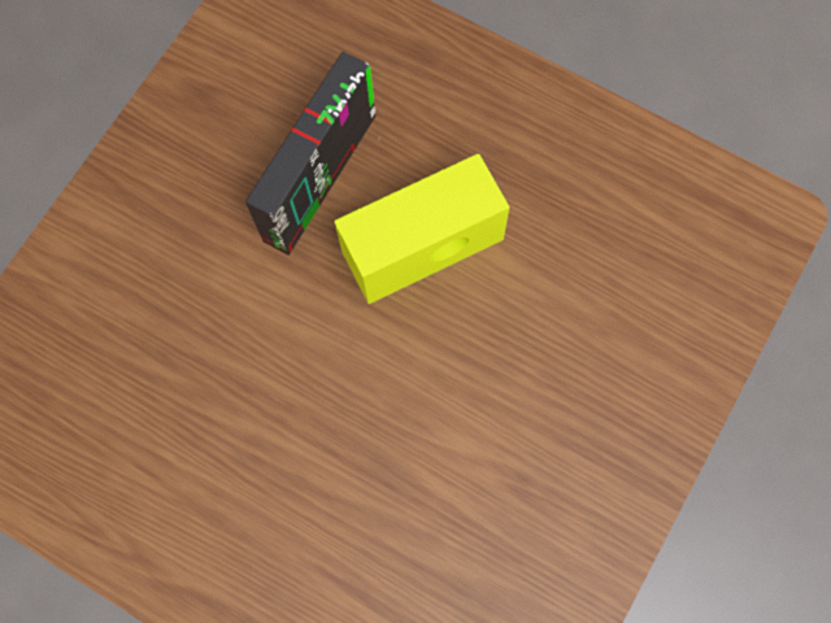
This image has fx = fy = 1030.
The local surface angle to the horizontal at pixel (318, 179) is 90 deg.
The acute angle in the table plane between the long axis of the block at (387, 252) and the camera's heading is 66 deg.
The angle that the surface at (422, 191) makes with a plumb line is 90 deg.
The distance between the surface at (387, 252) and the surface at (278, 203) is 6.1 cm.
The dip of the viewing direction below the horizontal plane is 73 deg.
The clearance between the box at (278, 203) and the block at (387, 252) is 2.5 cm.
